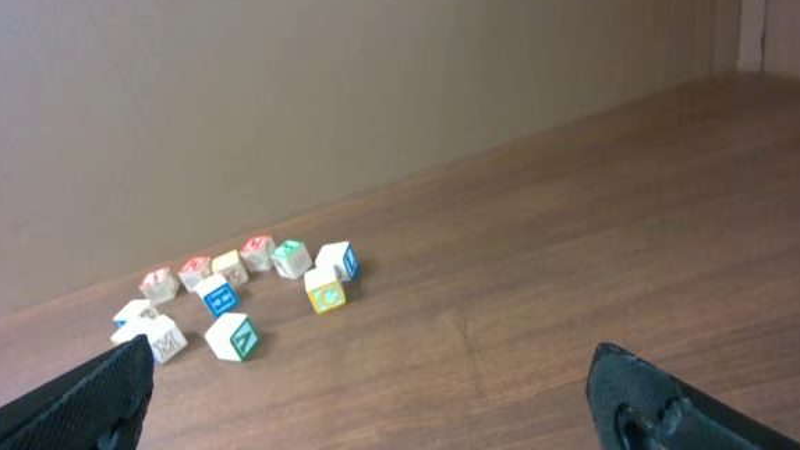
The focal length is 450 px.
(1) The pale bird cube @ <336, 255>, left or right of the fingertips, and how much? Answer in centimeters. Roughly is fine.
Solution: Estimate: 4 cm left.
(2) After a 50 cm push forward along its pointing axis, is the end effector still shy of the pale bird cube @ <336, 255>? True or false?
Solution: False
